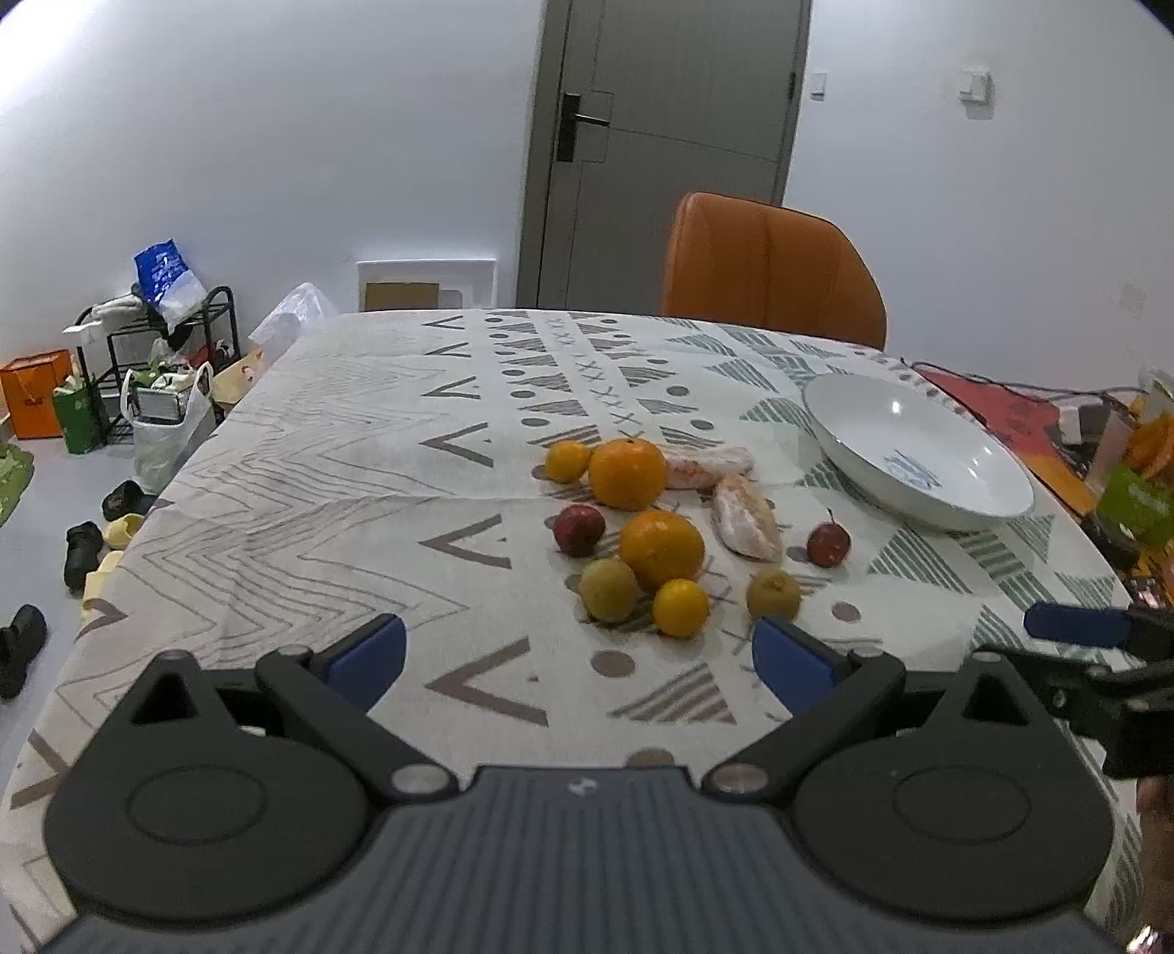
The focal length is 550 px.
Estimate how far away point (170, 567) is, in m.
0.212
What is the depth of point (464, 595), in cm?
23.3
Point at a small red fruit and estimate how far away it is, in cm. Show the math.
Location: (580, 525)
Opposite edges: (563, 552), (591, 506)
Apparent size = √((591 - 563)² + (552 - 506)²) = 54 px
True size ≈ 2.6 cm
Distance = focal length × true size / apparent size = 550 × 2.6 / 54 = 26.5 cm
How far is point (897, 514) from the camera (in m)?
0.327
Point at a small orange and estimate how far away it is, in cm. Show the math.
Location: (662, 548)
Opposite edges: (633, 570), (692, 524)
Apparent size = √((692 - 633)² + (570 - 524)²) = 75 px
True size ≈ 3.4 cm
Distance = focal length × true size / apparent size = 550 × 3.4 / 75 = 24.9 cm
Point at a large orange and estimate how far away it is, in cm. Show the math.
Location: (625, 472)
Opposite edges: (588, 474), (666, 474)
Apparent size = 666 - 588 = 78 px
True size ≈ 4.3 cm
Distance = focal length × true size / apparent size = 550 × 4.3 / 78 = 30.3 cm
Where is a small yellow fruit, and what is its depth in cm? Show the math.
Location: (682, 604)
Opposite edges: (680, 579), (680, 638)
Apparent size = 638 - 579 = 59 px
True size ≈ 2.5 cm
Distance = focal length × true size / apparent size = 550 × 2.5 / 59 = 23.3 cm
